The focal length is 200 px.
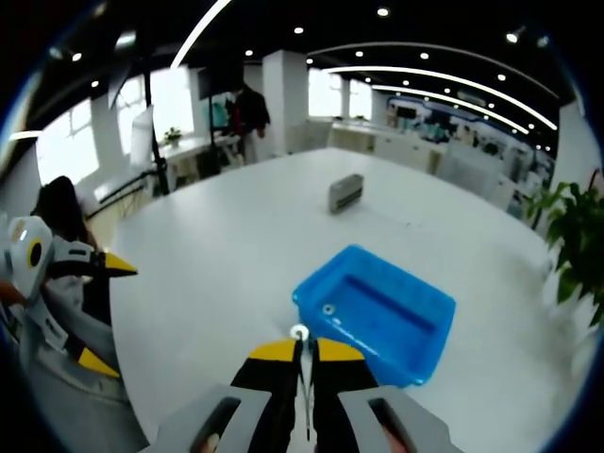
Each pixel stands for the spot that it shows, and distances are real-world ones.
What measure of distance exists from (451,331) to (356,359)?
0.23 m

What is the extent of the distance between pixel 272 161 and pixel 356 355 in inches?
34.68

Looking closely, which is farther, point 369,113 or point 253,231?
point 369,113

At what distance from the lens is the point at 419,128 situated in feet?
12.44

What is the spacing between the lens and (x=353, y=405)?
4.5 centimetres

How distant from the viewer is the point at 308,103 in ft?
11.08

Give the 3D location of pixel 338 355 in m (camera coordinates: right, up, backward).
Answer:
(0.016, -0.054, -0.083)

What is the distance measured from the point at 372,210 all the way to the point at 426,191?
31.8 cm

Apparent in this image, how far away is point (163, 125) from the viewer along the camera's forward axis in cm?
252.8

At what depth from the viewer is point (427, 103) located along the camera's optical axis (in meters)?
3.42

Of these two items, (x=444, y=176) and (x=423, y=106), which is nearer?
(x=444, y=176)

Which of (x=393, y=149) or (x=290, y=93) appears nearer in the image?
(x=393, y=149)

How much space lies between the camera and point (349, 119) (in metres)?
4.67

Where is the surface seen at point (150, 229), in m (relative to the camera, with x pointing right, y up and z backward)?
(-0.406, 0.029, -0.413)

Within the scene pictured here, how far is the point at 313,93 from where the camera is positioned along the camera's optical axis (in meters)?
3.95

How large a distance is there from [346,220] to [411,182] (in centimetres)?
42.5

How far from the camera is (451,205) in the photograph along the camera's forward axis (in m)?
0.52
